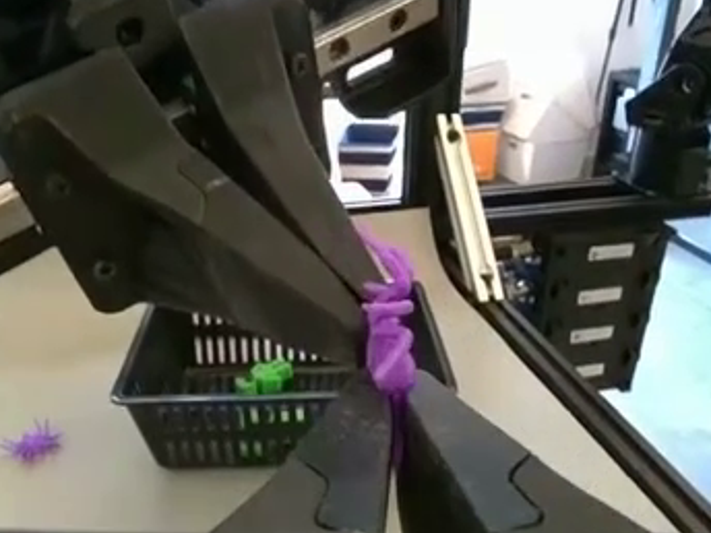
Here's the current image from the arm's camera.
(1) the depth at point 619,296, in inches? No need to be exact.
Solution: 26in.
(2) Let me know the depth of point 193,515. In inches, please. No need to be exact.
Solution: 12in.
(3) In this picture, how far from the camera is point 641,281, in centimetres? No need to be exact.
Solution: 65cm.
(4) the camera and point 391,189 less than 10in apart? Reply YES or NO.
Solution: NO.
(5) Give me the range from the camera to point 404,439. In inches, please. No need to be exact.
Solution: 3in.
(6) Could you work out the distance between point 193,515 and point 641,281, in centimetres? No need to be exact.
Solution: 50cm.
